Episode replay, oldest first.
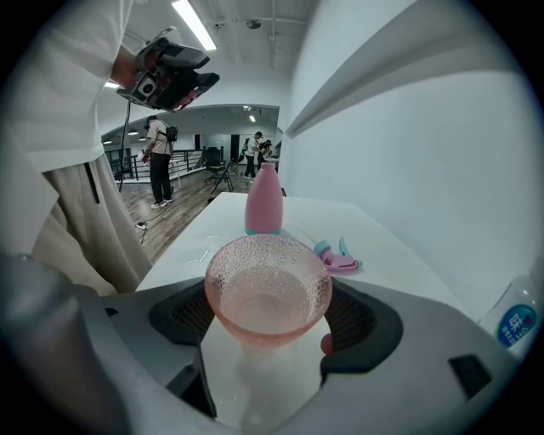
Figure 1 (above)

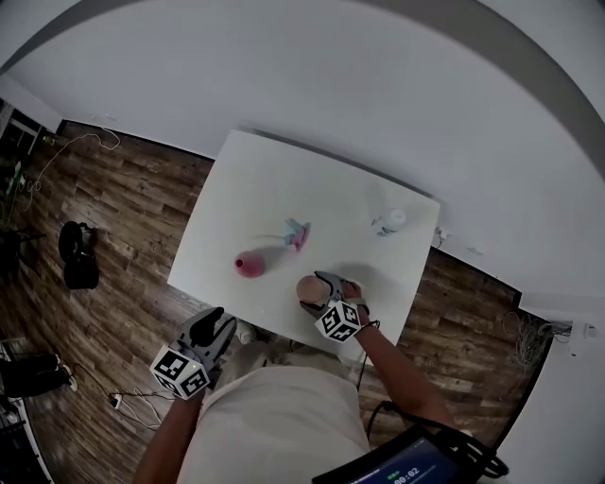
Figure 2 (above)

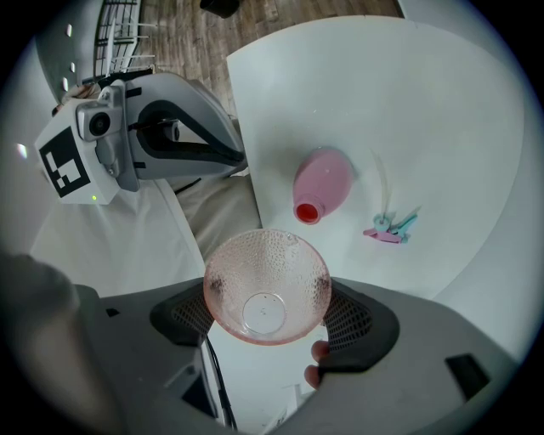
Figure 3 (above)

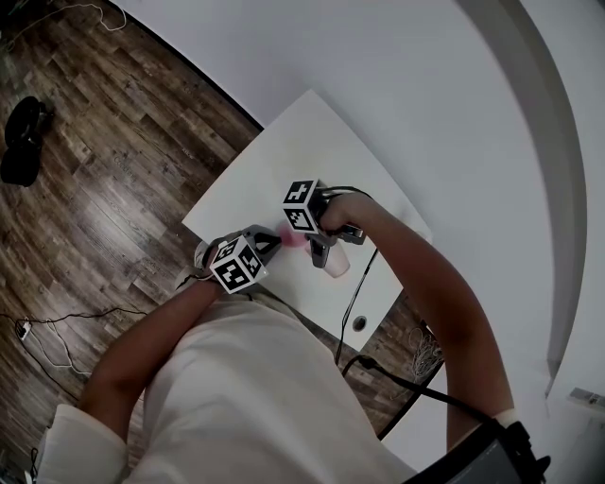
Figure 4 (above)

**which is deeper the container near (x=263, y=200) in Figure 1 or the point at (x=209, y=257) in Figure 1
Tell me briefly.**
The container near (x=263, y=200) in Figure 1 is more distant.

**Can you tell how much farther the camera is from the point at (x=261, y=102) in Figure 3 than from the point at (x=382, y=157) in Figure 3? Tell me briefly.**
Around 4.7 cm, I think.

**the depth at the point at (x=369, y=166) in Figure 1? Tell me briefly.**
I'd say 50.5 cm.

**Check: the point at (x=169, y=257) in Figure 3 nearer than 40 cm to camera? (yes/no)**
yes

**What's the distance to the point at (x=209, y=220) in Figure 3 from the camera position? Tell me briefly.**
The depth is 25.7 cm.

